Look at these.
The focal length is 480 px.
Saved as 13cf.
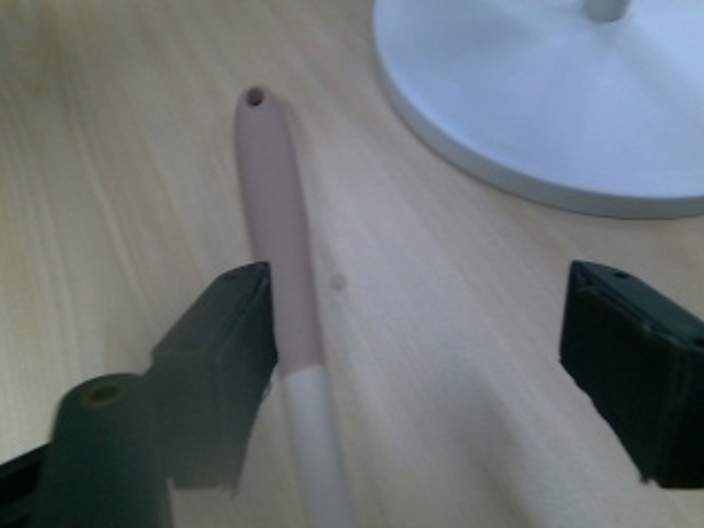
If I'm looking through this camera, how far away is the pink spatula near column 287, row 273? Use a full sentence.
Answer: Measured from the camera, the pink spatula near column 287, row 273 is 169 millimetres away.
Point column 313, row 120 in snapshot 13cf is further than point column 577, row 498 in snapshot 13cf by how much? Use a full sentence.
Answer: With point column 577, row 498 in snapshot 13cf set to zero depth, point column 313, row 120 in snapshot 13cf sits at 78 millimetres.
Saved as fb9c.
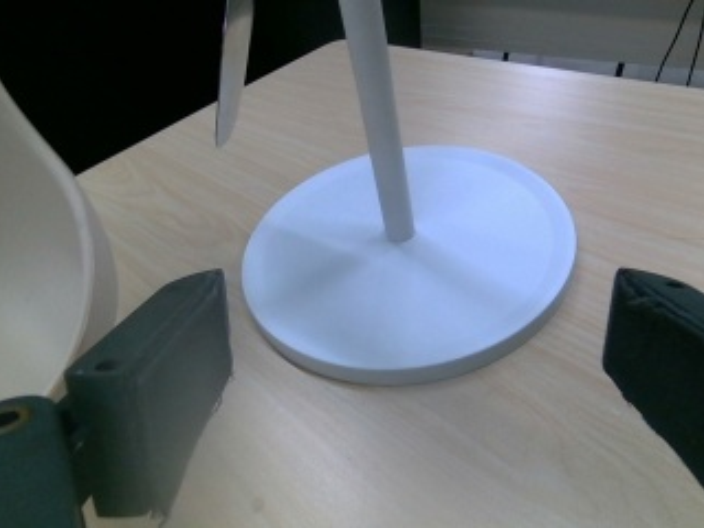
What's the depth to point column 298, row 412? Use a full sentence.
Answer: The z-distance from the camera to point column 298, row 412 is 237 millimetres.
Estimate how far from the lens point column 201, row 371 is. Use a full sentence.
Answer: From where the picture was taken, point column 201, row 371 is about 87 millimetres away.
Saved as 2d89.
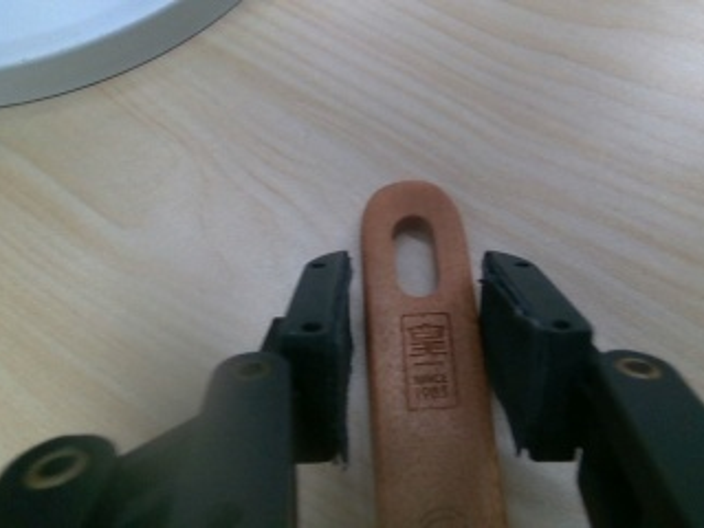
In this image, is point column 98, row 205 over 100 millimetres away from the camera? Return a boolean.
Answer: True
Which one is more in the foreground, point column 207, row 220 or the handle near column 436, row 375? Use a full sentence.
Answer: The nearer to the camera, of point column 207, row 220 and the handle near column 436, row 375, is the handle near column 436, row 375.
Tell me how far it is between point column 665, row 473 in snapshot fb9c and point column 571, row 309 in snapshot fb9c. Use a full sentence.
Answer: Between point column 665, row 473 in snapshot fb9c and point column 571, row 309 in snapshot fb9c, the distance is 89 millimetres.
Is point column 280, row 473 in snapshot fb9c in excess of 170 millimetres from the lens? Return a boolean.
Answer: True
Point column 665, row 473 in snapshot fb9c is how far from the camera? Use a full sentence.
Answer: The estimated depth of point column 665, row 473 in snapshot fb9c from the camera is 180 millimetres.
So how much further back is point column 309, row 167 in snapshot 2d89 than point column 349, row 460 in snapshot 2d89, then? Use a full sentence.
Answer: Taking point column 349, row 460 in snapshot 2d89 as the reference, point column 309, row 167 in snapshot 2d89 is farther away by 29 millimetres.
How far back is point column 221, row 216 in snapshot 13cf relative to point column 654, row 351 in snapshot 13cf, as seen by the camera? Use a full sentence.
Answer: Depth-wise, point column 221, row 216 in snapshot 13cf exceeds point column 654, row 351 in snapshot 13cf by 121 millimetres.
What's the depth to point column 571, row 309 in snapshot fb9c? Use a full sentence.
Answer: Point column 571, row 309 in snapshot fb9c sits 247 millimetres from the camera.
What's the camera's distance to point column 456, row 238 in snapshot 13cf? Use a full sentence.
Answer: In camera coordinates, point column 456, row 238 in snapshot 13cf has a depth of 174 millimetres.
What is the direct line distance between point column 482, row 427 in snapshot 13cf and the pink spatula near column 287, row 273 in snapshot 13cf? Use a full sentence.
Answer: The distance from point column 482, row 427 in snapshot 13cf to the pink spatula near column 287, row 273 in snapshot 13cf is 82 millimetres.
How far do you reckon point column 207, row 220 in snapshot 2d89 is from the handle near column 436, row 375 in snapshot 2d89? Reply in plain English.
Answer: Straight-line distance, point column 207, row 220 in snapshot 2d89 to the handle near column 436, row 375 in snapshot 2d89: 72 millimetres.
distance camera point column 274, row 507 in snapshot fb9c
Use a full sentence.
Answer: The photo places point column 274, row 507 in snapshot fb9c at a depth of 205 millimetres.
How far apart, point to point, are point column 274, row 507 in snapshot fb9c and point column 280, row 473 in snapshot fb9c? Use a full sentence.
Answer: Between point column 274, row 507 in snapshot fb9c and point column 280, row 473 in snapshot fb9c, the distance is 14 millimetres.
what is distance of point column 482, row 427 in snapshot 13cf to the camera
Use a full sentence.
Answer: The camera is separated from point column 482, row 427 in snapshot 13cf by 143 millimetres.
